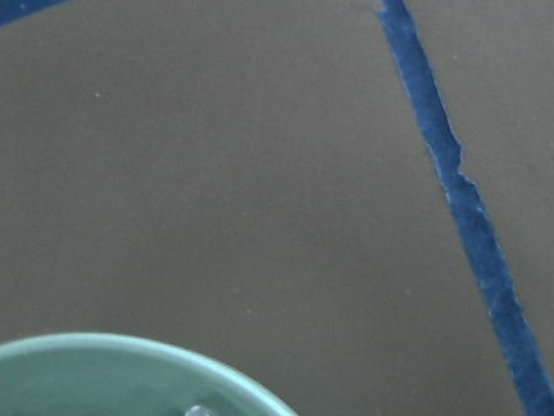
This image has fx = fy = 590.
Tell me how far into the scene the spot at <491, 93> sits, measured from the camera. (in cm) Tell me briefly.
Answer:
18 centimetres.
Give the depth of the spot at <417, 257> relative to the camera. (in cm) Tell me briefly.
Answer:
About 17 centimetres from the camera.
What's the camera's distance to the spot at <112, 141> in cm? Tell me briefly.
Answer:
Looks like 19 centimetres.
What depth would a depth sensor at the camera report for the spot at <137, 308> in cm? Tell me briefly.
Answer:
Somewhere near 19 centimetres.
